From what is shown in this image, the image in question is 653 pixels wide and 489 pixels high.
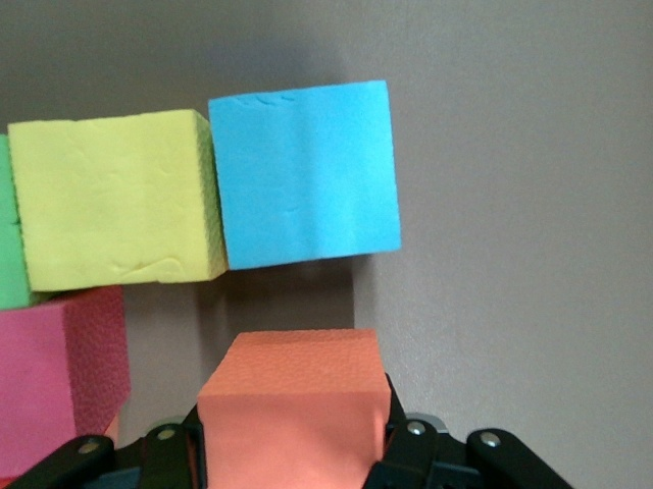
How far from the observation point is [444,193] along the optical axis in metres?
0.20

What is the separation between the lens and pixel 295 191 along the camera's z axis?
0.14 meters

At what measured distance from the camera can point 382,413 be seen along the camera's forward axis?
11.7 cm

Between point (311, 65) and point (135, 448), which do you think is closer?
point (135, 448)

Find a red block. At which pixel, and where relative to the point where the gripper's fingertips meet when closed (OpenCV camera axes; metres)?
(61, 357), offset (-0.083, -0.021, -0.026)

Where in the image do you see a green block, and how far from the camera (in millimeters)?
(12, 229), 133 millimeters

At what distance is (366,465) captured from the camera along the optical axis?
11.9cm

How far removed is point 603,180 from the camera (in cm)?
19.9

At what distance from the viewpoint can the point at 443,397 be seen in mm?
205

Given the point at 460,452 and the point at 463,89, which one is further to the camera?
the point at 463,89

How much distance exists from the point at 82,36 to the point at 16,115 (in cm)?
5.0

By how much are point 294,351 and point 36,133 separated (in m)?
0.12

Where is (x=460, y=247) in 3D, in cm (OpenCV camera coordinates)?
(6.7, 0.0, 19.9)

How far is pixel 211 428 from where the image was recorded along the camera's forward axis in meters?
0.12

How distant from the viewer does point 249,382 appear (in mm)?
124

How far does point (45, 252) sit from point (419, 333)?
6.48 inches

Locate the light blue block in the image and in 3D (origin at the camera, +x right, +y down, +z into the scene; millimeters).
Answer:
[305, 173], at (-8, -25, 135)

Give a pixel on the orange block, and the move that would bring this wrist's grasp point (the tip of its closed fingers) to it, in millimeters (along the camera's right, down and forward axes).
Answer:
(294, 409), offset (1, -11, -47)

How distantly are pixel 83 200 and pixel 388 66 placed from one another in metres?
0.15

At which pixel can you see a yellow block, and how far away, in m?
(115, 199), 0.134 m

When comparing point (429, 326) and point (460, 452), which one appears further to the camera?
point (429, 326)

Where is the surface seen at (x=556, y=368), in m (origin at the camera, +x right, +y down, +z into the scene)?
(0.120, 0.064, 0.206)
